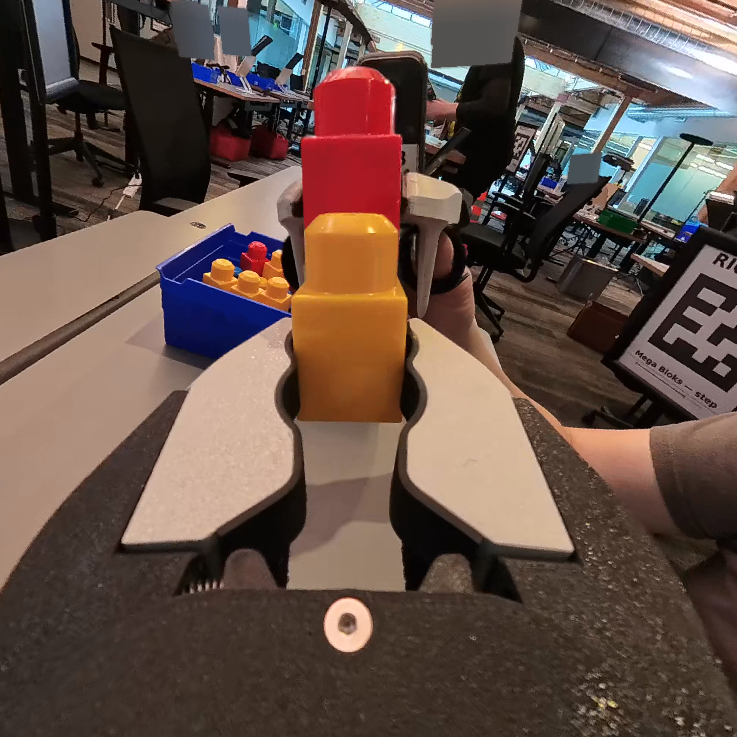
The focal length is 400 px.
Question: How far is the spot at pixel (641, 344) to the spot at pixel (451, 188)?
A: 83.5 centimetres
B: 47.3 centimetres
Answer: A: 83.5 centimetres

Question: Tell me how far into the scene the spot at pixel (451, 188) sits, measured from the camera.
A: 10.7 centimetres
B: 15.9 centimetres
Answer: B: 15.9 centimetres

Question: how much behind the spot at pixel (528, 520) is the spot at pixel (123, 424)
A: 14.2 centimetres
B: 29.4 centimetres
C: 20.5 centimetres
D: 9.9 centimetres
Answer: B: 29.4 centimetres

